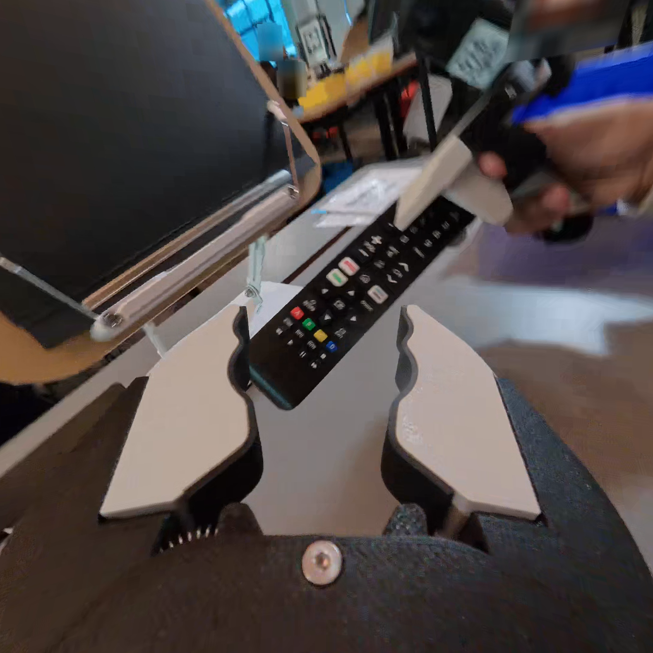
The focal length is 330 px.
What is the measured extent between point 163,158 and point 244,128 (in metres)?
0.084

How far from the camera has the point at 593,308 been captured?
0.270 metres

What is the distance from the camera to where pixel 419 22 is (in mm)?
231

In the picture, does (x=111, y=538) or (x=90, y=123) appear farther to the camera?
(x=90, y=123)

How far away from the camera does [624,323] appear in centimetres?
25.0

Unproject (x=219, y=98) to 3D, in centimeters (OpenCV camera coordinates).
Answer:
(-9.6, -20.4, 30.6)

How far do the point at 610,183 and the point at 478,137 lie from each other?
4.21 inches

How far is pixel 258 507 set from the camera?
0.789 ft

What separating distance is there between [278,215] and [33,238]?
0.182 metres

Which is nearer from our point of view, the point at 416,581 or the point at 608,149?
the point at 416,581

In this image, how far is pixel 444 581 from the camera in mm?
47

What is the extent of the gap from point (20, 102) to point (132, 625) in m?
0.328

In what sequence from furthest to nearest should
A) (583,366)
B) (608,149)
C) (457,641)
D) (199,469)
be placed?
1. (583,366)
2. (608,149)
3. (199,469)
4. (457,641)

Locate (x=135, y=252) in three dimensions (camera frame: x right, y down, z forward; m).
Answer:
(-0.145, -0.056, 0.255)

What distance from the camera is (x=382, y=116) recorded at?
9.603 ft

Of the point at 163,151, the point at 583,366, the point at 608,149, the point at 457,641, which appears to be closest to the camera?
the point at 457,641

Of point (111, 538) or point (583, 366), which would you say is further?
point (583, 366)

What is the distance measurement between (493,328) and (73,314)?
324 millimetres

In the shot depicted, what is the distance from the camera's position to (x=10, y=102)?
23.1 cm

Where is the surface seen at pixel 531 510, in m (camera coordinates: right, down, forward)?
(0.037, 0.033, 0.059)

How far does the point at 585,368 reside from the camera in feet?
0.766

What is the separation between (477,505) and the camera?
60 mm
